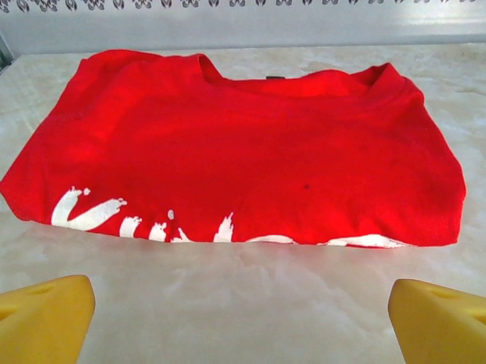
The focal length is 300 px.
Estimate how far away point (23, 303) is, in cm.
7.3
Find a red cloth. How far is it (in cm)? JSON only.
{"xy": [320, 157], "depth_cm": 17.2}
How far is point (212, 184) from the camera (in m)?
0.174
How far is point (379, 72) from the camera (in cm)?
22.6
